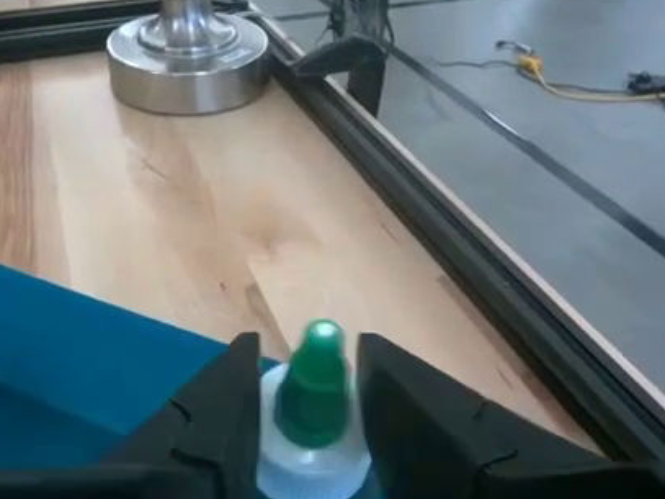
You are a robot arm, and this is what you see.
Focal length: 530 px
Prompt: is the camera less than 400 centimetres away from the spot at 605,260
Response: yes

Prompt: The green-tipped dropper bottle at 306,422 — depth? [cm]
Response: 8.9

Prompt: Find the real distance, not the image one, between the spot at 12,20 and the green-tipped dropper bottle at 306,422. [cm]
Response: 51.7

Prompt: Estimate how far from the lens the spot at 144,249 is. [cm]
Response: 27.4

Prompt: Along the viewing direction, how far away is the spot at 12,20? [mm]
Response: 449

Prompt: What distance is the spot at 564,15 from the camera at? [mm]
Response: 3215

